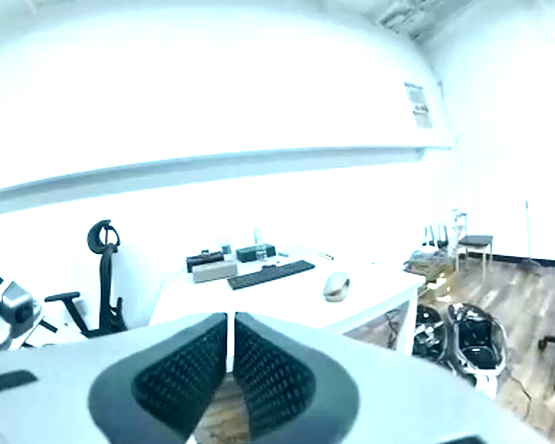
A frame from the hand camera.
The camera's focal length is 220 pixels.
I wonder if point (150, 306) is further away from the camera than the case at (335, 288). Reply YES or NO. YES
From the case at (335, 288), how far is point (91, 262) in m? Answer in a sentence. That's roughly 1.426 meters.
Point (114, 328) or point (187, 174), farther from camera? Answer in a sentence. Point (187, 174) is farther.
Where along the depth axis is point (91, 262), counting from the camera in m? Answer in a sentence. The depth is 1.079 meters.
